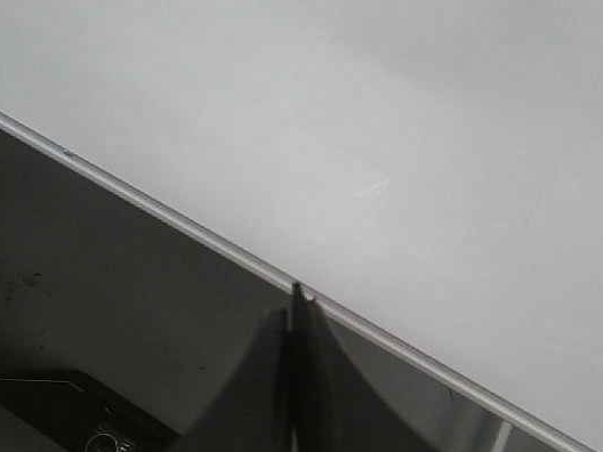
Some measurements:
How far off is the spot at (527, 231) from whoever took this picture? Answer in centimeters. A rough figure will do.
37
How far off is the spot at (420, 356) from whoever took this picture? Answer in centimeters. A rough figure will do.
45
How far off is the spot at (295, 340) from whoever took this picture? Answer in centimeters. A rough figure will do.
10
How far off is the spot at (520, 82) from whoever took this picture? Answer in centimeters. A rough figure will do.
32
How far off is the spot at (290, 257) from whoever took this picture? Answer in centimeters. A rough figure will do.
45
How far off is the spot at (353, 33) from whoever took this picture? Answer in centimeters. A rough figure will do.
34
